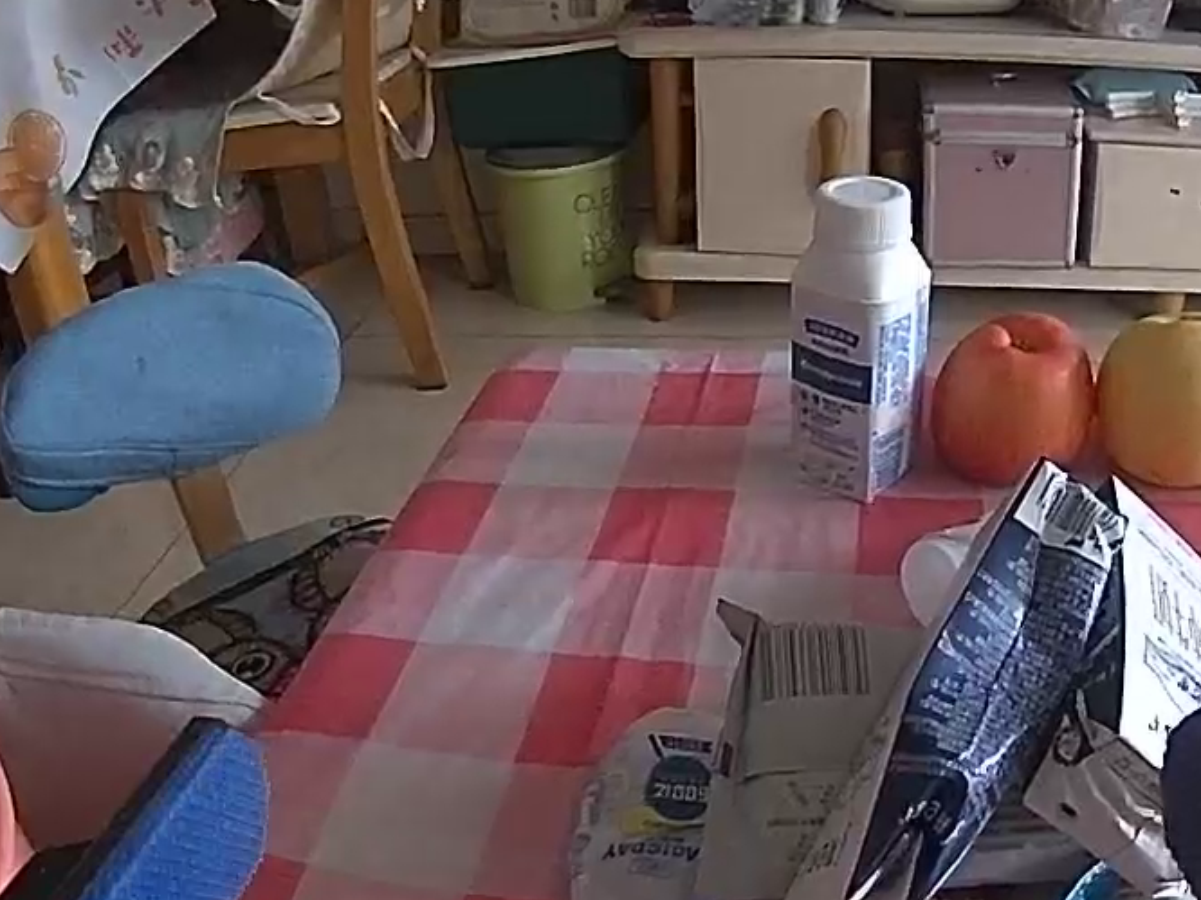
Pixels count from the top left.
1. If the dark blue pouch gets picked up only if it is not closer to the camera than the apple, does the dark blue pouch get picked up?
no
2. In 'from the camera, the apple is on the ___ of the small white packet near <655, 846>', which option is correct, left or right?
right
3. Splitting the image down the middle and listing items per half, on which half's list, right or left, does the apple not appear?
left
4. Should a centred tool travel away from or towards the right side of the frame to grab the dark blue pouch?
towards
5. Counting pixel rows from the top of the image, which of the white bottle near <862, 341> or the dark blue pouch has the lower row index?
the white bottle
